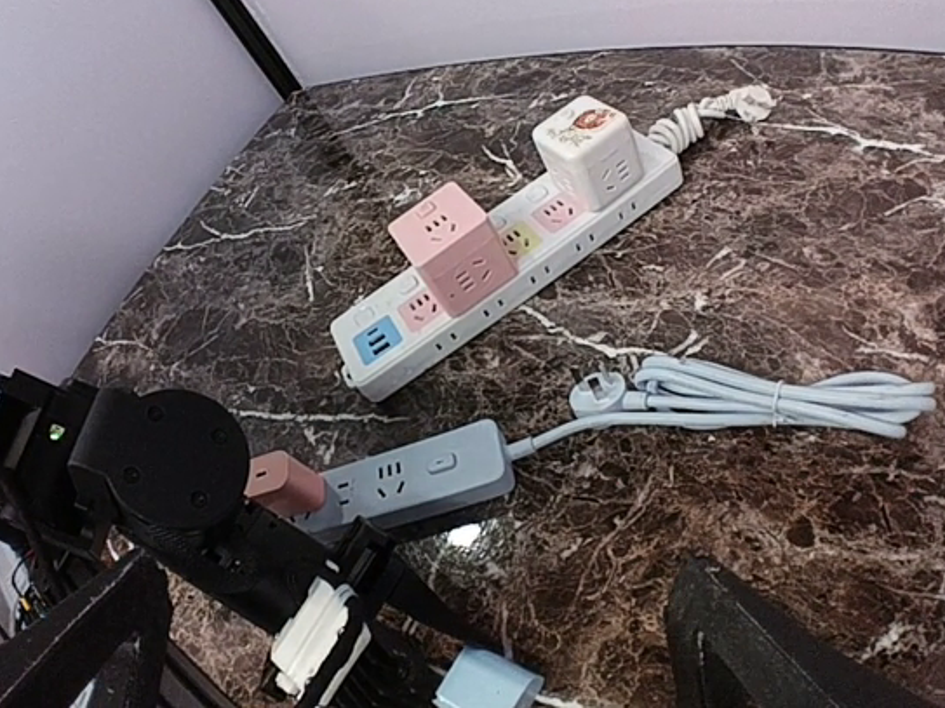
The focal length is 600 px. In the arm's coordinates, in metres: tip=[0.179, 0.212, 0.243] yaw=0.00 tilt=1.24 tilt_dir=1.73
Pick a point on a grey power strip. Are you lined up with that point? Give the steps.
Grey power strip: at (460, 468)
Where the gripper would land if lowered vertically: (620, 680)
Error right in the image ≈ -0.074 m
Error up in the image ≈ 0.135 m
Image right, in the arm's axes = (cos(yaw), sin(yaw)) = (cos(0.00), sin(0.00)) = (1.000, 0.000)
Image up, in the arm's axes = (-sin(yaw), cos(yaw)) = (0.000, 1.000)
Move = error right · image right + error up · image up = -0.074 · (1.000, 0.000) + 0.135 · (0.000, 1.000) = (-0.074, 0.135) m
Target = tip + move = (0.179, 0.212) + (-0.074, 0.135) = (0.105, 0.347) m
Distance to move = √((-0.074)² + 0.135²) = 0.154 m
Lined up (within 0.02 m)? 0.154 ≥ 0.02, so no
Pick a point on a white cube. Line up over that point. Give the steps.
White cube: at (583, 143)
Where the gripper would land if lowered vertically: (620, 680)
Error right in the image ≈ 0.054 m, after correcting for the viewing angle (in raw pixels, the point is left of the landing spot)
Error up in the image ≈ 0.309 m
Image right, in the arm's axes = (cos(yaw), sin(yaw)) = (cos(0.00), sin(0.00)) = (1.000, 0.000)
Image up, in the arm's axes = (-sin(yaw), cos(yaw)) = (0.000, 1.000)
Move = error right · image right + error up · image up = 0.054 · (1.000, 0.000) + 0.309 · (0.000, 1.000) = (0.054, 0.309) m
Target = tip + move = (0.179, 0.212) + (0.054, 0.309) = (0.233, 0.521) m
Distance to move = √(0.054² + 0.309²) = 0.314 m
Lined up already (within 0.02 m)? 0.314 ≥ 0.02, so no
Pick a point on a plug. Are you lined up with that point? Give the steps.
Plug: at (599, 394)
Where the gripper would land if lowered vertically: (620, 680)
Error right in the image ≈ 0.017 m, after correcting for the viewing angle (in raw pixels, the point is left of the landing spot)
Error up in the image ≈ 0.160 m
Image right, in the arm's axes = (cos(yaw), sin(yaw)) = (cos(0.00), sin(0.00)) = (1.000, 0.000)
Image up, in the arm's axes = (-sin(yaw), cos(yaw)) = (0.000, 1.000)
Move = error right · image right + error up · image up = 0.017 · (1.000, 0.000) + 0.160 · (0.000, 1.000) = (0.017, 0.160) m
Target = tip + move = (0.179, 0.212) + (0.017, 0.160) = (0.196, 0.372) m
Distance to move = √(0.017² + 0.160²) = 0.161 m
Lined up (within 0.02 m)? 0.161 ≥ 0.02, so no
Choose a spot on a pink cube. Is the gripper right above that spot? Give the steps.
Pink cube: at (448, 239)
Where the gripper would land if lowered vertically: (620, 680)
Error right in the image ≈ -0.049 m
Error up in the image ≈ 0.264 m
Image right, in the arm's axes = (cos(yaw), sin(yaw)) = (cos(0.00), sin(0.00)) = (1.000, 0.000)
Image up, in the arm's axes = (-sin(yaw), cos(yaw)) = (0.000, 1.000)
Move = error right · image right + error up · image up = -0.049 · (1.000, 0.000) + 0.264 · (0.000, 1.000) = (-0.049, 0.264) m
Target = tip + move = (0.179, 0.212) + (-0.049, 0.264) = (0.130, 0.476) m
Distance to move = √((-0.049)² + 0.264²) = 0.269 m
Lined up (within 0.02 m)? 0.269 ≥ 0.02, so no
